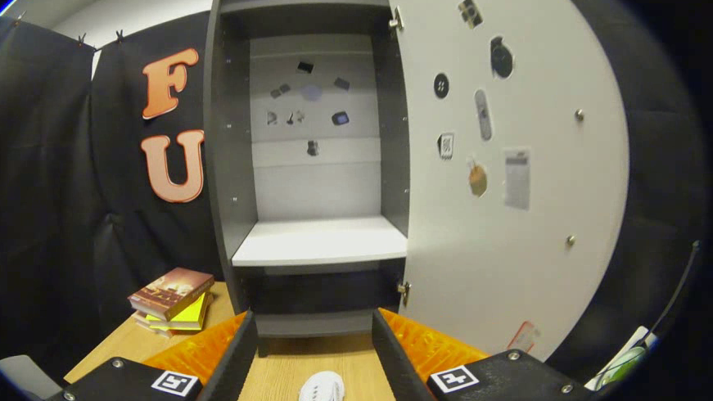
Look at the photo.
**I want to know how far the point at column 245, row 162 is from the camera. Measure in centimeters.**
~59.8 cm

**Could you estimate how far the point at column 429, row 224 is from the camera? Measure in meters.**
~0.401 m

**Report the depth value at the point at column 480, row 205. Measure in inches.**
~10.7 in

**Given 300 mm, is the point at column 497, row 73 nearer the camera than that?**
Yep

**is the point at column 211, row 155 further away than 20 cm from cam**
Yep

